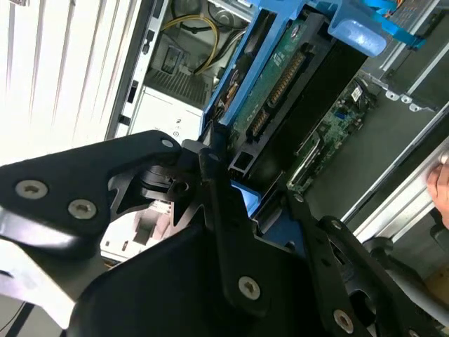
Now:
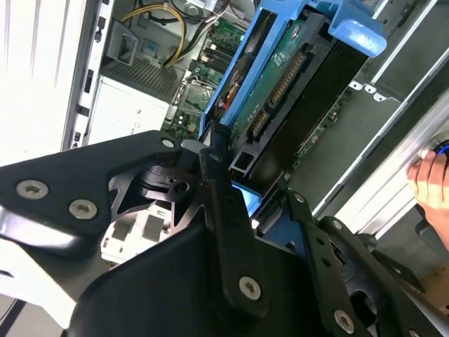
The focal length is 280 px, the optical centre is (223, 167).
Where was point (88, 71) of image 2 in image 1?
[133, 82]
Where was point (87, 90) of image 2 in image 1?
[130, 100]
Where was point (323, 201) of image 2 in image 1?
[353, 207]
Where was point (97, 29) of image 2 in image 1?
[146, 41]
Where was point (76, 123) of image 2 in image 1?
[116, 131]
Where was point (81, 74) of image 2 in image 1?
[126, 85]
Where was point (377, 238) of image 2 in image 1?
[394, 241]
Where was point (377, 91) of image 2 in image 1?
[412, 102]
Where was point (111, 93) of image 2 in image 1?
[153, 102]
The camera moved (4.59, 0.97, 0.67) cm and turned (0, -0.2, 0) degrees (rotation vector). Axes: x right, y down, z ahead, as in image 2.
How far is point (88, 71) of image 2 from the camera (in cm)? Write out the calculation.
In image 1: (133, 82)
Lens distortion: small
Corrected for the turn = (133, 82) rotated by (0, 0.2, 0) degrees = (134, 82)
Disparity in x = 134 − 88 = 46 px
Pixels from centre = 134 − 223 = -89 px
Depth = (focal length × move right − pixels from centre × move ahead) ÷ disparity = (280 × 4.59 − (-89) × 0.67) ÷ 46 = (1285.2 − (-59.63)) ÷ 46 = 1344.83 ÷ 46 = 29.2 cm
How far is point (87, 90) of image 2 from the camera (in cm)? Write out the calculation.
In image 1: (130, 100)
Lens distortion: small
Corrected for the turn = (130, 100) rotated by (0, 0.2, 0) degrees = (131, 100)
Disparity in x = 131 − 87 = 44 px
Pixels from centre = 131 − 223 = -92 px
Depth = (focal length × move right − pixels from centre × move ahead) ÷ disparity = (280 × 4.59 − (-92) × 0.67) ÷ 44 = (1285.2 − (-61.64)) ÷ 44 = 1346.84 ÷ 44 = 30.6 cm
